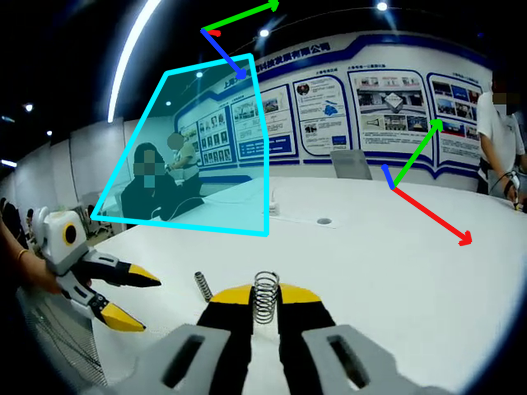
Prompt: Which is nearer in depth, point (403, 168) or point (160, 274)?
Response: Point (160, 274)

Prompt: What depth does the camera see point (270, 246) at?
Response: 1.3 ft

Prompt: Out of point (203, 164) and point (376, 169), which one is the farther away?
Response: Point (203, 164)

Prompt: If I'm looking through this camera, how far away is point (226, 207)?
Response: 2.3 ft

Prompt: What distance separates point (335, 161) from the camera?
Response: 4.2 ft

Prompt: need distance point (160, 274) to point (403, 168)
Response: 7.3 ft

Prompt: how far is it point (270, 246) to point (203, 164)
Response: 12.5 ft

